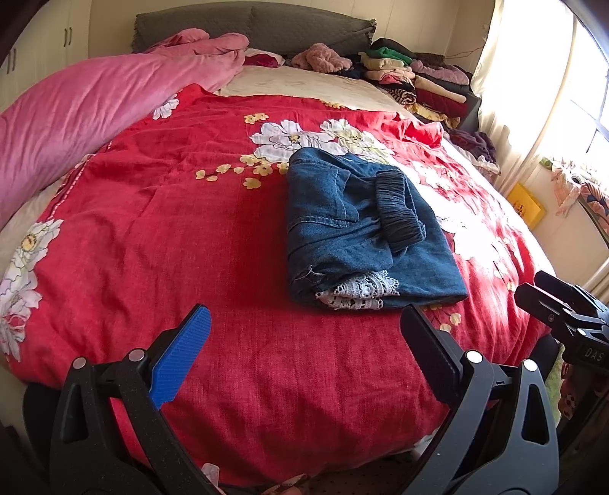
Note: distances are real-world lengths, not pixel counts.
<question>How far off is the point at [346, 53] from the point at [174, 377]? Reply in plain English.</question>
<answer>Just about 2.229 meters.</answer>
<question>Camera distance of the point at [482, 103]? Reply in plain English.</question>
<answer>1.251 meters or so.</answer>
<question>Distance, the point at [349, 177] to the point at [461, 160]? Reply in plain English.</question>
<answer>Looks like 0.617 meters.</answer>
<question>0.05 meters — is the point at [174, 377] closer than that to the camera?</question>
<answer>Nope.</answer>
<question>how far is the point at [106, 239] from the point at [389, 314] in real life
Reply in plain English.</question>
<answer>Straight line: 0.299 meters.</answer>
